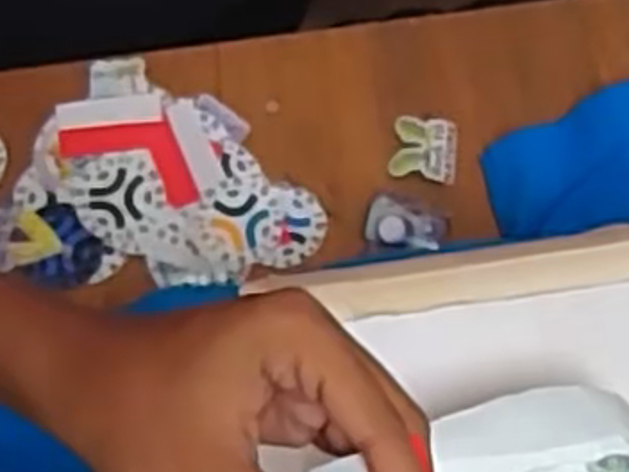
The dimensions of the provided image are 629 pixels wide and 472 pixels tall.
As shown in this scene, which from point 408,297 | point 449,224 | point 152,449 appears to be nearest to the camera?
point 152,449

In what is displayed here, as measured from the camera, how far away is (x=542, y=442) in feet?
1.841

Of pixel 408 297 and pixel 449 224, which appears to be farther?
pixel 449 224

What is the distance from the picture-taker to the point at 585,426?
0.563 meters

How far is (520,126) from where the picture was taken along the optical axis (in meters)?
0.775

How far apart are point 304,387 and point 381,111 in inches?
16.73

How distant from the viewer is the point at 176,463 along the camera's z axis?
36.7 cm

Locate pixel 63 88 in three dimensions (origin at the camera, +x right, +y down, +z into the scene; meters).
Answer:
(-0.167, -0.098, 0.764)

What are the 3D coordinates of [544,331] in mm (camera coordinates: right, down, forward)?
(112, 46, 576)

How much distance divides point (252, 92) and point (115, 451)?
438 mm

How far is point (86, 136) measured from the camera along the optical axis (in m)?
0.750

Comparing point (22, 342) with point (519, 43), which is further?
point (519, 43)

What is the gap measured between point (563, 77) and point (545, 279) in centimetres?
24.0

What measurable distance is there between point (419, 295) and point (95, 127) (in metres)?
0.277

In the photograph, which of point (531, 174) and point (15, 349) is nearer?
point (15, 349)

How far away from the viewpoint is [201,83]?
2.550 ft

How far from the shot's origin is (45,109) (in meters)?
0.759

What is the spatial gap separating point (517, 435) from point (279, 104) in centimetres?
30.4

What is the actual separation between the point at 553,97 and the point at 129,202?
0.290 m

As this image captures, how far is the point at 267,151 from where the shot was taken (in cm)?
76.6

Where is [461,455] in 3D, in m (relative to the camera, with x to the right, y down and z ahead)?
(0.069, 0.102, 0.557)

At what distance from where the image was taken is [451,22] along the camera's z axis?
0.782 metres

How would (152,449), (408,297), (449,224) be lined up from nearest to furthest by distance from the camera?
(152,449)
(408,297)
(449,224)
